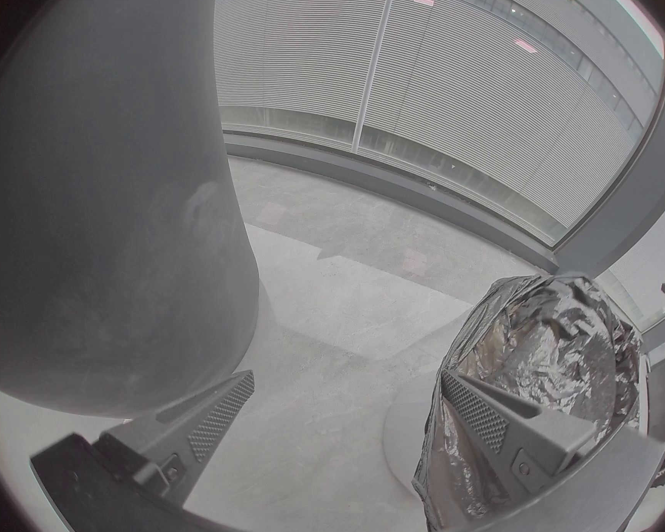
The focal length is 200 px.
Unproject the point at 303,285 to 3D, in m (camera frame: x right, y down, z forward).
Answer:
(-0.048, 0.032, 0.329)

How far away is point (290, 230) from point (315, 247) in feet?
0.220

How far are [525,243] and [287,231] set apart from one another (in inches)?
26.44

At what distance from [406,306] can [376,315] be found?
0.061 meters

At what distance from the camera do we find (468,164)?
0.437 meters

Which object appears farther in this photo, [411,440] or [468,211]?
[468,211]

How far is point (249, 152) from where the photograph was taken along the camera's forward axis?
54.6 cm

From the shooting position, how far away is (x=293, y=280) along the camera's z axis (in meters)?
0.332

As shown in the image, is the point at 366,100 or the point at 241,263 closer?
the point at 241,263

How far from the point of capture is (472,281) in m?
0.384

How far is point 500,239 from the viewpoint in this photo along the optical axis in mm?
459

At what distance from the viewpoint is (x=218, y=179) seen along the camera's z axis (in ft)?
0.410

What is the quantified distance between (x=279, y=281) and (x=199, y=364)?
0.194 metres

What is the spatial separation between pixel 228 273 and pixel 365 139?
523mm

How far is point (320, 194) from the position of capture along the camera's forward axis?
19.13 inches

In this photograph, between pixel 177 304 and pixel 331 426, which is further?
pixel 331 426

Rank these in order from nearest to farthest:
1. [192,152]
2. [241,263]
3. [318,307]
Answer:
[192,152] < [241,263] < [318,307]

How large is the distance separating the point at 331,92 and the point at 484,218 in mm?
542

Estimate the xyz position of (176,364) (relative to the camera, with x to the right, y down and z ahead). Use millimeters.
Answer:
(-118, 72, 118)

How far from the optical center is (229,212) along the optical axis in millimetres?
152

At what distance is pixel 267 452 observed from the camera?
0.179 metres

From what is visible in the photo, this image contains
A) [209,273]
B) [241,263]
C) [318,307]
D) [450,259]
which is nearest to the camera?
[209,273]

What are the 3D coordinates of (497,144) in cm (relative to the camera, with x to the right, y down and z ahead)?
(41.4, -32.0, 36.3)
